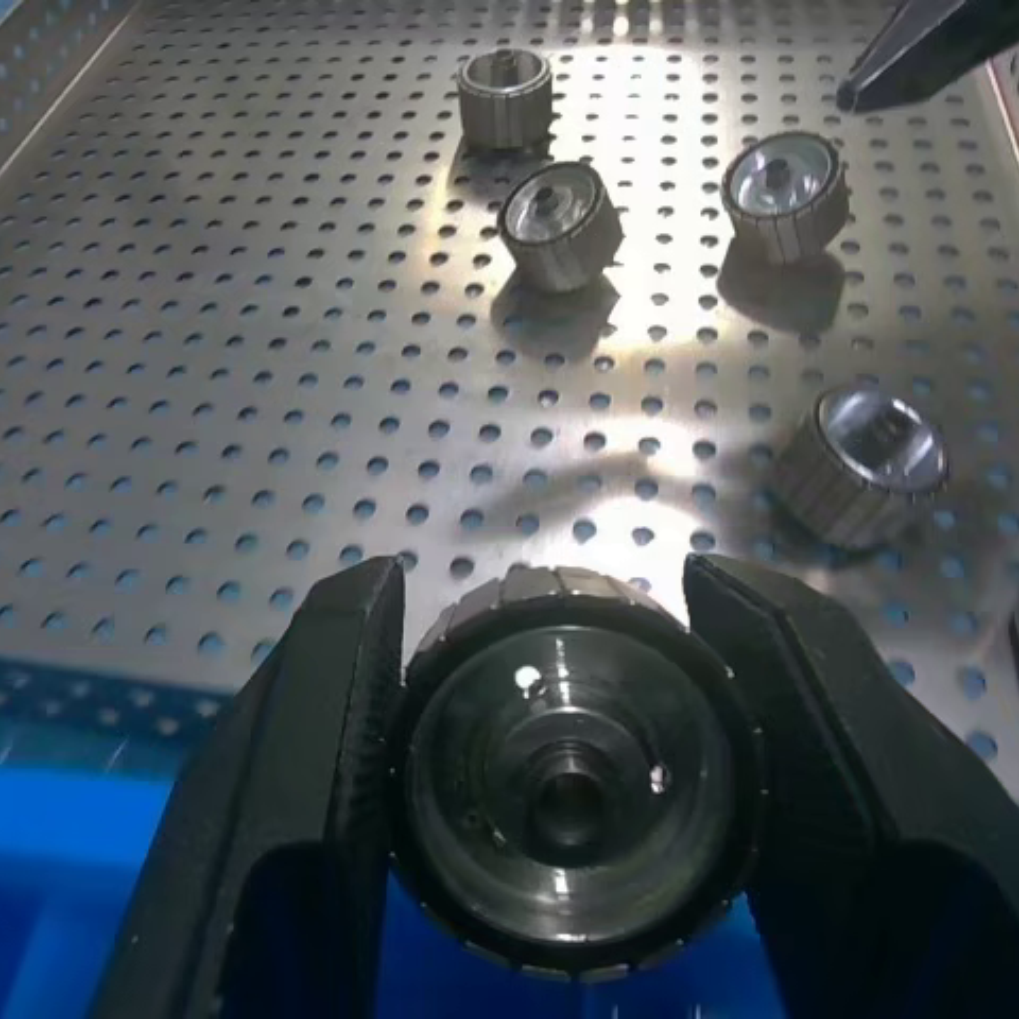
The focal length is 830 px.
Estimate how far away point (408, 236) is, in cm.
30.3
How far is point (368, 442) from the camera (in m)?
0.25
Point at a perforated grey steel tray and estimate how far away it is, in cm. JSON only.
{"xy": [160, 334], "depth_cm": 29.0}
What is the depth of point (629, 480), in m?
0.23
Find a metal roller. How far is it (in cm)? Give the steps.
Location: (862, 461)
Edges: (804, 523), (913, 407)
Size in the image = √((913 - 804)² + (523 - 407)²) = 159 px
True size ≈ 3.9 cm
Depth = focal length · true size / size in the image = 830 · 3.9 / 159 = 20.4 cm
